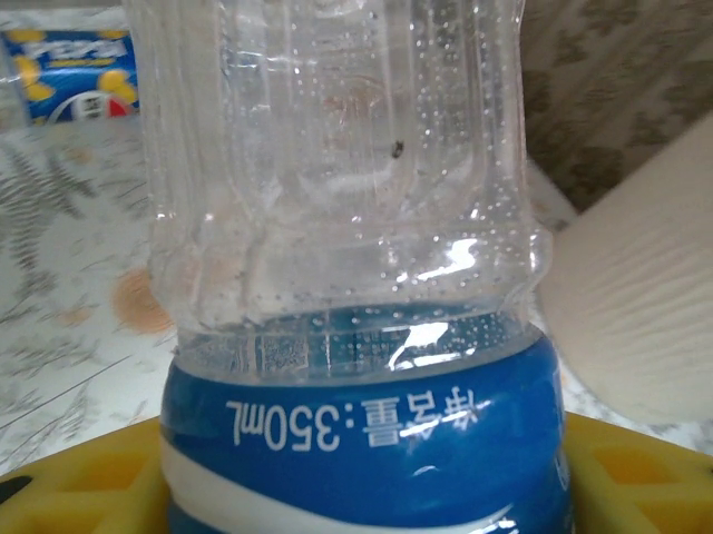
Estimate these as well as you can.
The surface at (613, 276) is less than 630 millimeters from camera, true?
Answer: Yes
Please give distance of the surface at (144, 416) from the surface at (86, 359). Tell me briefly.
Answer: About 47 millimeters.
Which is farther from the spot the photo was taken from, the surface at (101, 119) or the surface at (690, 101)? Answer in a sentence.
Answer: That would be the surface at (690, 101).
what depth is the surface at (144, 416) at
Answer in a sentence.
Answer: Its depth is about 249 millimeters.
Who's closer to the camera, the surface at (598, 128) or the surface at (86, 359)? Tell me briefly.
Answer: the surface at (86, 359)
